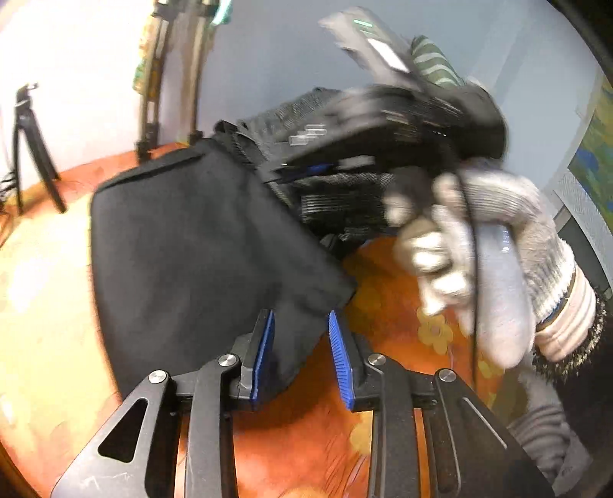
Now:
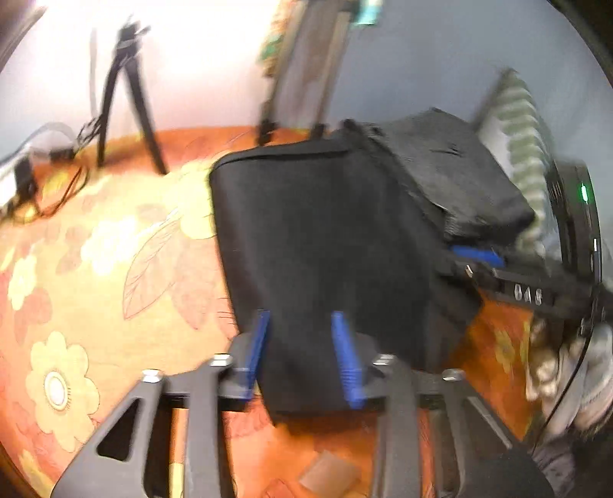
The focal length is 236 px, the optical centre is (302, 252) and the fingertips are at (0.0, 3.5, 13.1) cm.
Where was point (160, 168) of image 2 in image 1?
[61, 206]
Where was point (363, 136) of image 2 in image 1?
[233, 134]
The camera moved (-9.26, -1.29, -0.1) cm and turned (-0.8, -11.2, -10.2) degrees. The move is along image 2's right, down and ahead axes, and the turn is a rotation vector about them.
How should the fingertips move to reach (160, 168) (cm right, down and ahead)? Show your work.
Match in image 1: (61, 206)
Lens distortion: too large to triangulate
Depth by eye ≈ 24.0 cm
Right of the camera ≈ -17.6 cm
Down from the camera ≈ -10.4 cm
Offset = (right, down, depth) − fingertips = (-17.6, -10.4, 24.0) − (0.0, 3.5, 13.1) = (-17.6, -13.9, 10.9) cm
Would the fingertips close on that exact spot? no
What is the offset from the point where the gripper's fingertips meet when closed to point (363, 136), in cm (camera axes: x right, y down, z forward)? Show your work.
Match in image 1: (233, 134)
Lens distortion: too large to triangulate
Depth by eye ≈ 28.7 cm
Right of the camera ≈ 8.4 cm
Down from the camera ≈ -15.9 cm
Offset = (right, down, depth) − fingertips = (8.4, -15.9, 28.7) − (0.0, 3.5, 13.1) = (8.4, -19.4, 15.6) cm
Would the fingertips close on that exact spot? no
